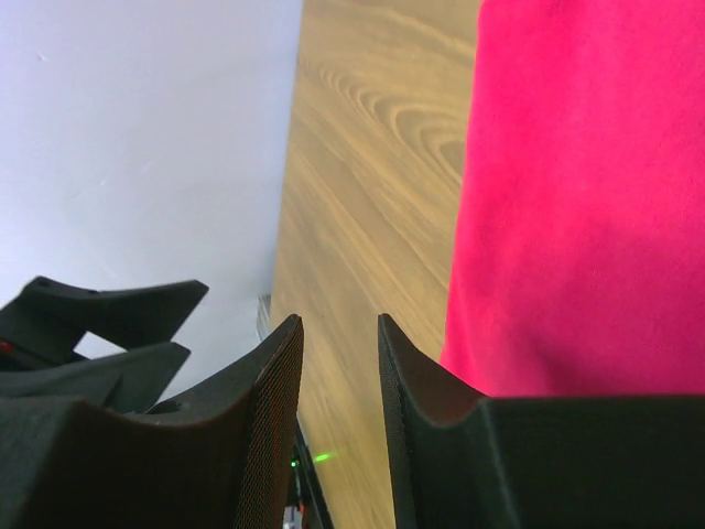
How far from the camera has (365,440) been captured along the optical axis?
349 mm

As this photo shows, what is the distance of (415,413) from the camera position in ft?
0.220

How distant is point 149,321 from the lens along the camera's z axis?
12.42 inches

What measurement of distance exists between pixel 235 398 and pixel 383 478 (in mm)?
280

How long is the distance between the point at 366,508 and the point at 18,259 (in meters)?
0.517

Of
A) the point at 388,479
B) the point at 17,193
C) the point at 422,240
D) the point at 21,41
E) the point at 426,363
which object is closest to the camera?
the point at 426,363

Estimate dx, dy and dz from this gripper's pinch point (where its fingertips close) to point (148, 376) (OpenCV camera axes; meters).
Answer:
(-0.106, 0.039, 0.083)

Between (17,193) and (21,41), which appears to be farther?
(17,193)

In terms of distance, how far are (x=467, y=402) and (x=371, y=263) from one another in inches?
9.84

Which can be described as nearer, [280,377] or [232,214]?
[280,377]

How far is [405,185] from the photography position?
10.80 inches

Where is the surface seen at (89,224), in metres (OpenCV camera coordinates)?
(-0.334, -0.055, 0.543)

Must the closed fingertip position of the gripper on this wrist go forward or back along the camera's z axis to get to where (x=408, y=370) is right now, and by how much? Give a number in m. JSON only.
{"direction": "back", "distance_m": 0.055}

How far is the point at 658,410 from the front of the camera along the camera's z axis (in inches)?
1.30

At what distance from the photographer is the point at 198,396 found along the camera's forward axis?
81mm

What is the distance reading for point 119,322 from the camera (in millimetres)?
312

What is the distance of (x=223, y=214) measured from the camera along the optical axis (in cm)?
59.0

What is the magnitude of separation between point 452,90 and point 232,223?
437 mm

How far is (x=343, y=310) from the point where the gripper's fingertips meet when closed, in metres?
0.234

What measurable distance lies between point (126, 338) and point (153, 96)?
0.292 metres

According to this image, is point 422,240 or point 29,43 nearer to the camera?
point 422,240

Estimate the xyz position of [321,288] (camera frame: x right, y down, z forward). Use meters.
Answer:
(-0.033, 0.020, 0.434)

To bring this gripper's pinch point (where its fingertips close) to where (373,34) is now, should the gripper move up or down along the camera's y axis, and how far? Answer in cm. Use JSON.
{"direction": "up", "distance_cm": 18.2}

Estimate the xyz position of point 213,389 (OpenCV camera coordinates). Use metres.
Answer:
(-0.028, 0.024, 0.085)

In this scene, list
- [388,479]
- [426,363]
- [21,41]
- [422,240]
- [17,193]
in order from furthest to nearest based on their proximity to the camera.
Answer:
1. [17,193]
2. [21,41]
3. [388,479]
4. [422,240]
5. [426,363]

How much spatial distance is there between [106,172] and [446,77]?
0.443m

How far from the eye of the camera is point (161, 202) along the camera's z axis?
55.4 centimetres
